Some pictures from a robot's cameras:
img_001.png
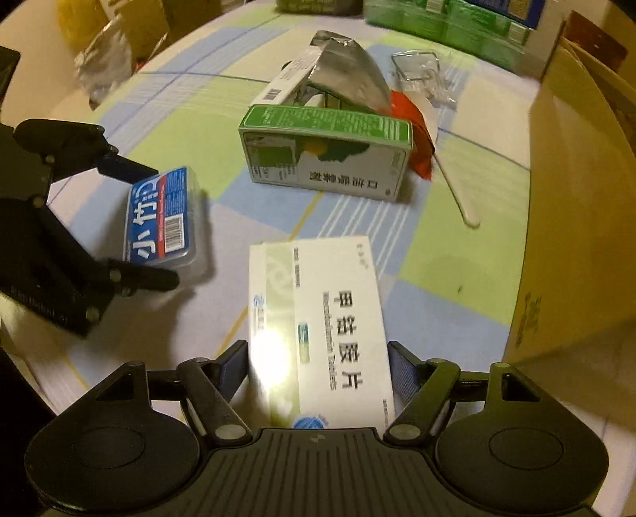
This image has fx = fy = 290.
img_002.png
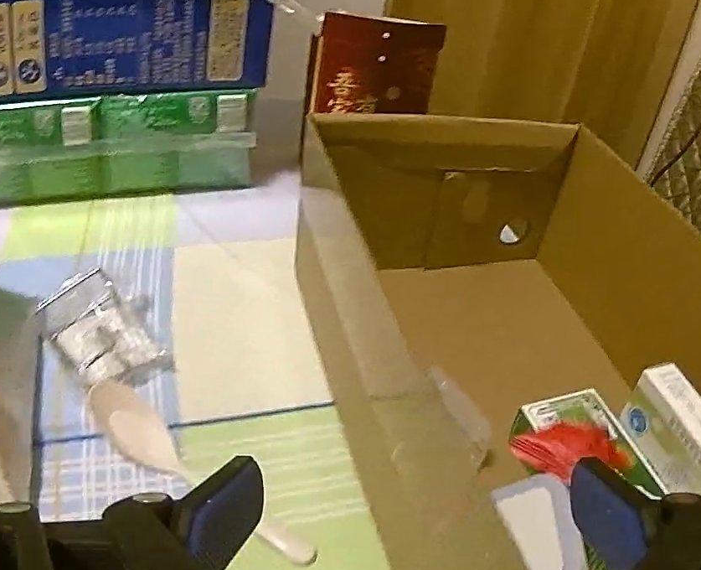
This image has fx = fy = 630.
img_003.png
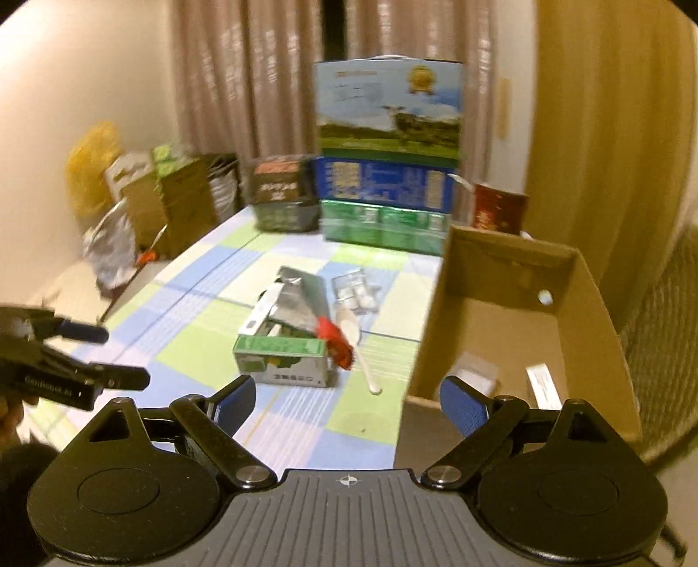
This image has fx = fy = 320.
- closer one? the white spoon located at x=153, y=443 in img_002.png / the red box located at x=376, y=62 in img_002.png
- The white spoon
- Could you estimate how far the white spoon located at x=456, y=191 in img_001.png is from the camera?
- 22.3 cm
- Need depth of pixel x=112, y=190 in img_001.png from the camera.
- 23.7 cm
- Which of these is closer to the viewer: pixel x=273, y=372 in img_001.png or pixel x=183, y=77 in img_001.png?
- Pixel x=273, y=372 in img_001.png
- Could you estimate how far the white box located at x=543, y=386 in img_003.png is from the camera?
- 28.3 cm
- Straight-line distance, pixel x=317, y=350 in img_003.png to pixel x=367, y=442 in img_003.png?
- 11.9 cm
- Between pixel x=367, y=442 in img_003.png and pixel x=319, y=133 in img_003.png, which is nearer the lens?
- Pixel x=367, y=442 in img_003.png
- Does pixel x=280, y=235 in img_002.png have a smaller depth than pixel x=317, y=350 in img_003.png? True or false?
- False
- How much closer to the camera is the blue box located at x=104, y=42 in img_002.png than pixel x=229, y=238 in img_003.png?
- 30.6 cm
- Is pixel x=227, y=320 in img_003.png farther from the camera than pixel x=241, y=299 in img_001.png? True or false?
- True
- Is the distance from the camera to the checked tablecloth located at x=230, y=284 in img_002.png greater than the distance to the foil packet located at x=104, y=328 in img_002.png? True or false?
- True
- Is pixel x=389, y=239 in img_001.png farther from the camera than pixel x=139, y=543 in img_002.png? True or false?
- True
